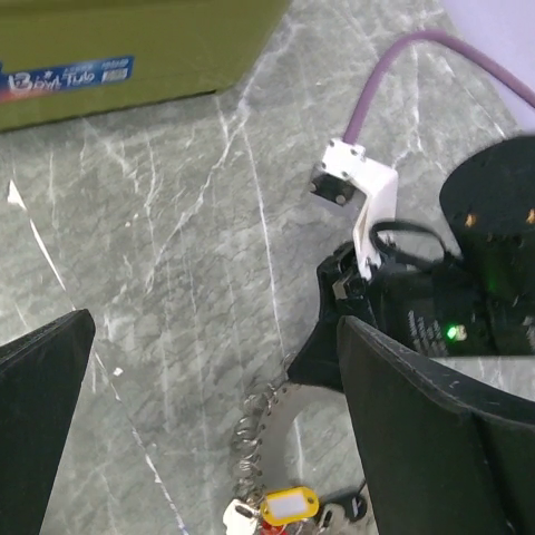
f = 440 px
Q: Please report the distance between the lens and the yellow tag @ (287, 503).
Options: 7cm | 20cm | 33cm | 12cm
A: 33cm
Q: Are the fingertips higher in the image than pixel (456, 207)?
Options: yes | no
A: no
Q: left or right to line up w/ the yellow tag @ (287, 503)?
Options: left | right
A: right
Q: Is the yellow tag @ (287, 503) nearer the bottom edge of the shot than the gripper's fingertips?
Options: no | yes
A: yes
